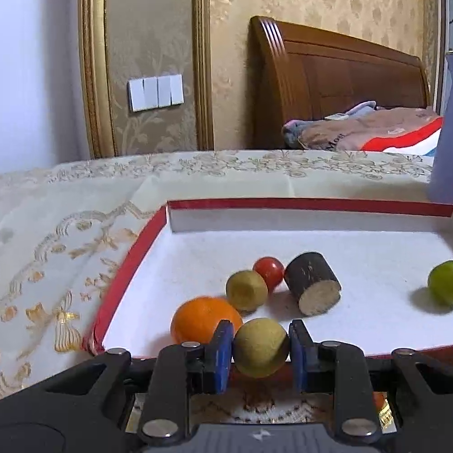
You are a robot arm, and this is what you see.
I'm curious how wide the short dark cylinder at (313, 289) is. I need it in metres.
0.032 m
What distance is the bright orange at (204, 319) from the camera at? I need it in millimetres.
190 mm
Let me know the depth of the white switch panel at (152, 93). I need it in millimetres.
860 mm
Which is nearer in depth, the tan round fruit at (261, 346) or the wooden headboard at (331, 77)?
the tan round fruit
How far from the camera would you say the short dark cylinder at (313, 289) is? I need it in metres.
0.228 m
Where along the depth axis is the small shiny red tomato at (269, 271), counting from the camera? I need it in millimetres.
254 mm
